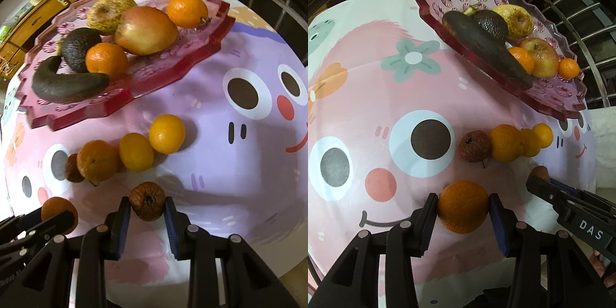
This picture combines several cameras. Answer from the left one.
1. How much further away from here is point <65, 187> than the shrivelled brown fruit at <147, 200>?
56 mm.
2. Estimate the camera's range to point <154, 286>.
134 mm.
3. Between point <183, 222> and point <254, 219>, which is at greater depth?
Point <254, 219>.
